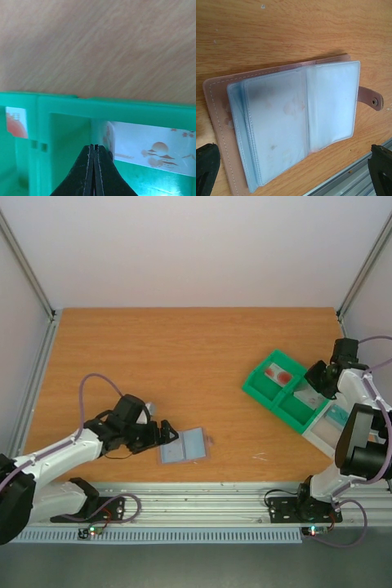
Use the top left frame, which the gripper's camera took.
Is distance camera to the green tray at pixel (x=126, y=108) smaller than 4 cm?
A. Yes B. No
B. No
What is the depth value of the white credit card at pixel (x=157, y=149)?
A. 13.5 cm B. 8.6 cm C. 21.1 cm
A. 13.5 cm
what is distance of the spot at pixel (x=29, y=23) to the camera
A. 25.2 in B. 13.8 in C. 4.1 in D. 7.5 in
D. 7.5 in
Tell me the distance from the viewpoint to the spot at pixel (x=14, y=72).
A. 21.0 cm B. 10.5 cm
A. 21.0 cm
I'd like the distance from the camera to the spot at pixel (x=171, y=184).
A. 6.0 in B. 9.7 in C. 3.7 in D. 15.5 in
A. 6.0 in
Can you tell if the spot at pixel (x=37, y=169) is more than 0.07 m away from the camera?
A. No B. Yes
B. Yes
